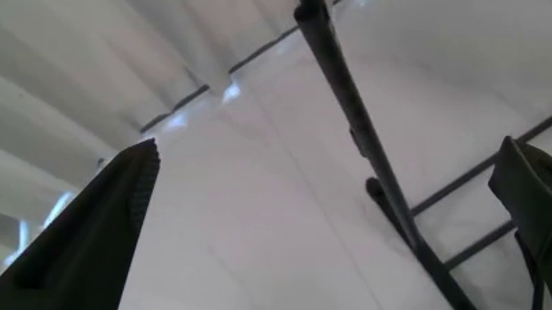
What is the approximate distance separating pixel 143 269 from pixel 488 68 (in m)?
1.02

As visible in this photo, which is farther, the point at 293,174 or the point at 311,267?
the point at 293,174

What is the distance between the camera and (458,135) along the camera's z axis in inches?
41.02

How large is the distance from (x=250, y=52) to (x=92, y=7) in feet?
1.56

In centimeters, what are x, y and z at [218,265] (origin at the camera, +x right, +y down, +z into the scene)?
(-14.2, 27.7, 111.0)

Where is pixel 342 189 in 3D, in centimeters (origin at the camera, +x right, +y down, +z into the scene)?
(16.4, 8.6, 108.7)

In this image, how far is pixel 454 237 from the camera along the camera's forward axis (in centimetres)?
93.5

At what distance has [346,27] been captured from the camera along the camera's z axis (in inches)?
51.88

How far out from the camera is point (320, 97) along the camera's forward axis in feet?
4.06

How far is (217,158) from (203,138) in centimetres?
9.2

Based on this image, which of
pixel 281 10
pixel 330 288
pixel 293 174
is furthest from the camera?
pixel 281 10

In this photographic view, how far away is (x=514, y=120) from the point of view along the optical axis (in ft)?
3.30

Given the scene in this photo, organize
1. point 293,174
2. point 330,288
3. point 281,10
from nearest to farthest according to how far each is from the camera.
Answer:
point 330,288 < point 293,174 < point 281,10

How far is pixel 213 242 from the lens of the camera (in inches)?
45.16

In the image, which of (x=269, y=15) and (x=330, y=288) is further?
(x=269, y=15)

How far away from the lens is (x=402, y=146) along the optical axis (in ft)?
3.55

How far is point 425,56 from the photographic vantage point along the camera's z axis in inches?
46.25

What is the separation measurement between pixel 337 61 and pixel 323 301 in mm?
695

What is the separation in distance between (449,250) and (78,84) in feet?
3.24

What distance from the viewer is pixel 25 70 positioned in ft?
3.46

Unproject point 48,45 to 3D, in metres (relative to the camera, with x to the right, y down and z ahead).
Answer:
(-0.533, -0.257, 1.064)

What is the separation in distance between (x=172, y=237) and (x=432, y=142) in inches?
28.10

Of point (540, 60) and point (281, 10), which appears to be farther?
point (281, 10)
